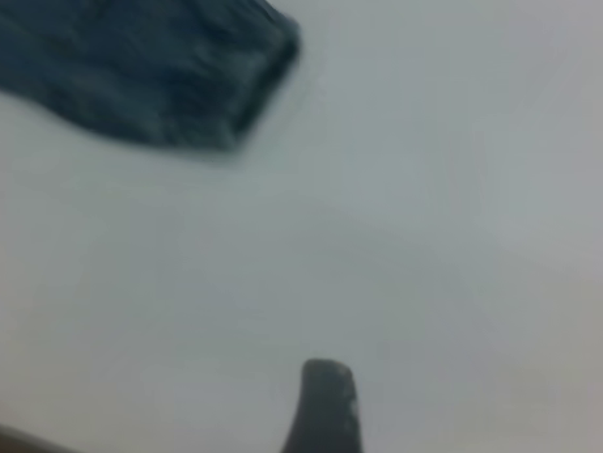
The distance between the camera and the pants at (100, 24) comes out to 56.2 cm.
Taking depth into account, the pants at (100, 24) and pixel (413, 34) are 23.9 cm apart.
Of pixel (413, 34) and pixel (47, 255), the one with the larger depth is pixel (413, 34).
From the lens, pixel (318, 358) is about 46.2 cm away.
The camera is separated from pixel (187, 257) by 49.3 cm.
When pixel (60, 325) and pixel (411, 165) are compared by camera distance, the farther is pixel (411, 165).
